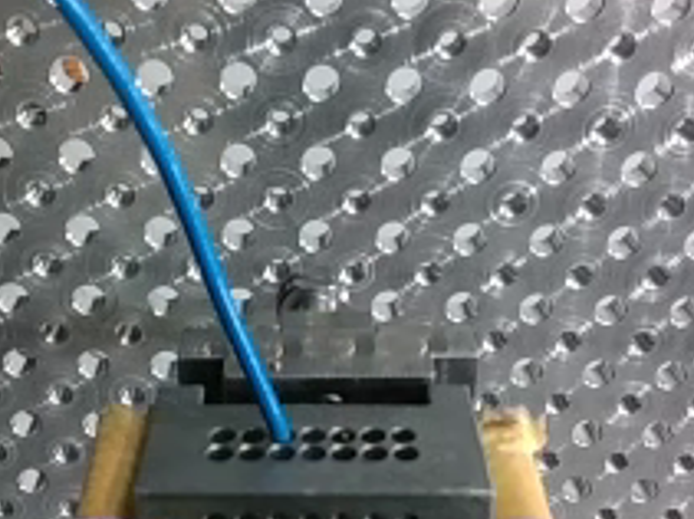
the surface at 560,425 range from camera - 286 mm.
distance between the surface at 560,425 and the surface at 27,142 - 165 mm.
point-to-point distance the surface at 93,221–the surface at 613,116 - 133 mm.
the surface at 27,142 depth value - 242 mm.
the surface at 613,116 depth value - 248 mm.
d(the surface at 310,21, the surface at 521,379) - 116 mm.
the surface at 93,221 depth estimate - 254 mm.
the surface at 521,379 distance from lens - 280 mm.
